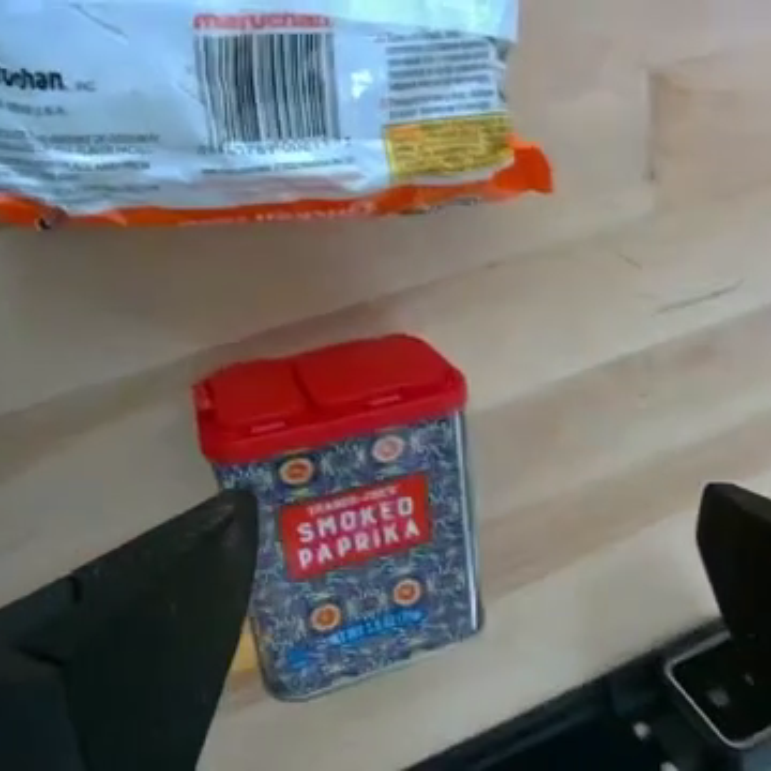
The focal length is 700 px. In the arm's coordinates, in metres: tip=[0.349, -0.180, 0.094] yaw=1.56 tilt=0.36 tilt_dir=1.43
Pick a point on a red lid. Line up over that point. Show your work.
Red lid: pixel (279, 405)
Spot straight below the gripper: (357, 364)
Error right in the image ≈ -0.021 m
Error up in the image ≈ -0.005 m
Image right, in the arm's axes = (cos(yaw), sin(yaw)) = (cos(1.56), sin(1.56)) = (0.011, 1.000)
Image up, in the arm's axes = (-sin(yaw), cos(yaw)) = (-1.000, 0.011)
Move = error right × image right + error up × image up = -0.021 × (0.011, 1.000) + (-0.005) × (-1.000, 0.011) = (0.005, -0.021) m
Goal = tip + move = (0.349, -0.180) + (0.005, -0.021) = (0.354, -0.201) m
Length of the move = √(0.005² + (-0.021)²) = 0.022 m
Lined up before moving (within 0.02 m)? 0.022 ≥ 0.02, so no
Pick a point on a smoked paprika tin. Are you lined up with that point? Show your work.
Smoked paprika tin: pixel (328, 425)
Spot straight below the gripper: (357, 364)
Error right in the image ≈ -0.011 m
Error up in the image ≈ -0.008 m
Image right, in the arm's axes = (cos(yaw), sin(yaw)) = (cos(1.56), sin(1.56)) = (0.011, 1.000)
Image up, in the arm's axes = (-sin(yaw), cos(yaw)) = (-1.000, 0.011)
Move = error right × image right + error up × image up = -0.011 × (0.011, 1.000) + (-0.008) × (-1.000, 0.011) = (0.008, -0.011) m
Goal = tip + move = (0.349, -0.180) + (0.008, -0.011) = (0.357, -0.191) m
Length of the move = √(0.008² + (-0.011)²) = 0.014 m
Lined up (within 0.02 m)? 0.014 < 0.02, so yes
